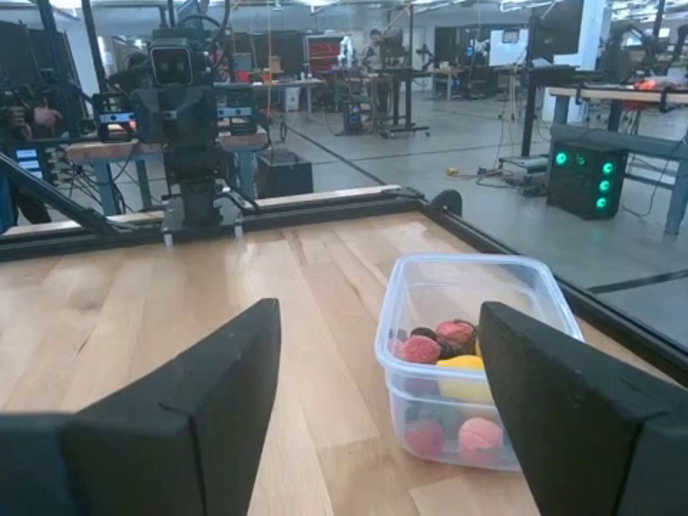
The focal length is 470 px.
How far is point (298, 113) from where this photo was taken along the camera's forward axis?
4.785 m

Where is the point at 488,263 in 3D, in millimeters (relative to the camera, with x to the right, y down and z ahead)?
(122, 4, 401)

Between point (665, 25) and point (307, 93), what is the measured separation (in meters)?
2.936

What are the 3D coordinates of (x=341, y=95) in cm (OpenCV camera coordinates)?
(-2.5, -162.1, 465.4)

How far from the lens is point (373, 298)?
52.1cm

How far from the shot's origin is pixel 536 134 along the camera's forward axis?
4.344m

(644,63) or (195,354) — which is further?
(644,63)

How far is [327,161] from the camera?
4391mm

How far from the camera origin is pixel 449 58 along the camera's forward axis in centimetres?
450.9

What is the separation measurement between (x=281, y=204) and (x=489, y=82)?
4.363 m

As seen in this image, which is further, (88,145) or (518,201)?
(518,201)

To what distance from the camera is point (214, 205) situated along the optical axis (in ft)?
2.438

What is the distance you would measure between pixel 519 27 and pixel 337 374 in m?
4.576

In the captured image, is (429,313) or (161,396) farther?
(429,313)

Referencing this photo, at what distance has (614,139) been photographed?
11.019 feet

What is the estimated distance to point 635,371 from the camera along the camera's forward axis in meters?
0.073

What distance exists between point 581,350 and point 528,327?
0.012 metres
